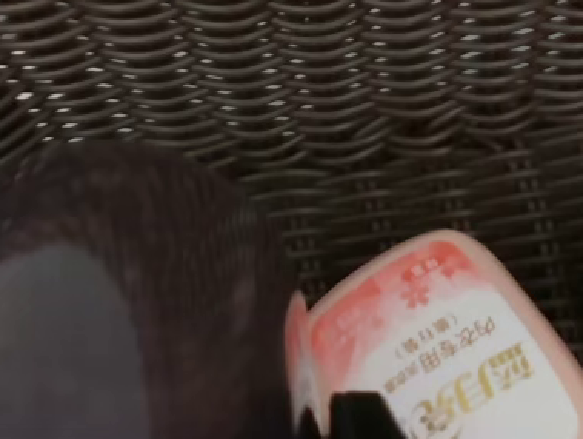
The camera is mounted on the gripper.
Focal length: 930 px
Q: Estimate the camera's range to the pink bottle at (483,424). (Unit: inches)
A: 7.3 inches
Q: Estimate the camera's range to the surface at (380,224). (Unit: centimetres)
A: 25.3 centimetres
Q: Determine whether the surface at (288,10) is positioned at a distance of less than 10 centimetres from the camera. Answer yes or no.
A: No
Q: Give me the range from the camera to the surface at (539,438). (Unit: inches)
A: 7.2 inches
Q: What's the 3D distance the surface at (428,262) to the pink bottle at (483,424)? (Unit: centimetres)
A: 3.9 centimetres
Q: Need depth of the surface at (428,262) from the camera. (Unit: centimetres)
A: 20.9 centimetres
